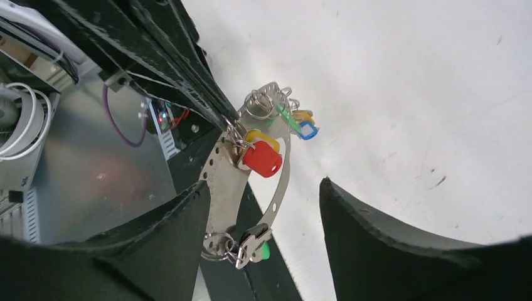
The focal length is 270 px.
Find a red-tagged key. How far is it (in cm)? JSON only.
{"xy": [263, 159], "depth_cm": 19.1}
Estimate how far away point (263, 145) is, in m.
0.189
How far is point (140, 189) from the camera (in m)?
0.500
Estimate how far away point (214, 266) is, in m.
0.410
